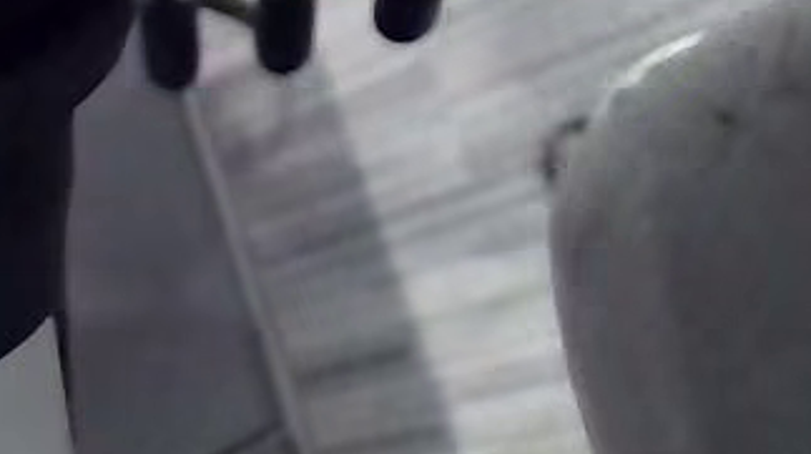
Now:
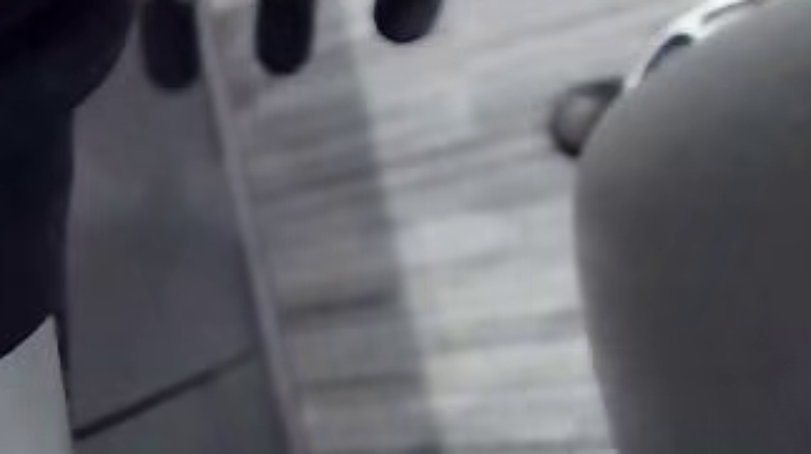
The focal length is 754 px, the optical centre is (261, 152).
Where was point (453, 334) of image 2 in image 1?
[472, 383]
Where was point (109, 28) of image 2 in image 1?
on the gripper
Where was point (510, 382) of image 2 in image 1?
[536, 427]
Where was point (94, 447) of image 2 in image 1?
out of view
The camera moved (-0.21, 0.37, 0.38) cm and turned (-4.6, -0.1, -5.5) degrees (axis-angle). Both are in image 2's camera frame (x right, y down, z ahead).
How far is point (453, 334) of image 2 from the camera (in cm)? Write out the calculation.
In image 1: (472, 383)
Lens distortion: small
Without the rotation = (472, 383) rotated by (4.6, 0.1, 5.5) degrees = (449, 337)
Parallax in x = 449 − 453 = -4 px, too small to triangulate
Depth by eye ≈ 62.2 cm
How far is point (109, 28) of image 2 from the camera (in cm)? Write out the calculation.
In image 1: it moves with the camera, so can't triangulate
Depth by eye ≈ 6.7 cm
